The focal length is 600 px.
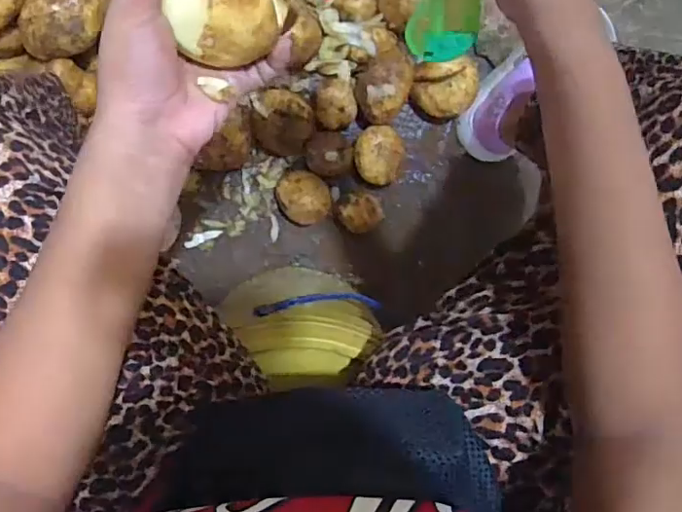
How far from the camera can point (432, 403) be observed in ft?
1.207

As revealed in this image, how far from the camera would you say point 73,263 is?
27.0cm

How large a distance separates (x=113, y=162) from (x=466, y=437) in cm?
25.5

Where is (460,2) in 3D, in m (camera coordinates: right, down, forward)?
(0.065, -0.115, 0.266)

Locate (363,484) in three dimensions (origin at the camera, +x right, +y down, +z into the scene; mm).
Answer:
(16, 106, 273)

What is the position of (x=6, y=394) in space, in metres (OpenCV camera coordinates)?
(-0.164, 0.072, 0.262)

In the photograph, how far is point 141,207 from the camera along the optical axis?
0.280 metres

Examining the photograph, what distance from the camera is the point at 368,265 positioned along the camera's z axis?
0.807 m

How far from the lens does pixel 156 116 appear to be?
27.0 centimetres

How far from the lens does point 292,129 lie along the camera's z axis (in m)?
0.701

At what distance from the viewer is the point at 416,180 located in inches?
30.85

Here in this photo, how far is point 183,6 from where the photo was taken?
0.872ft

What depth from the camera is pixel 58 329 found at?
0.269m
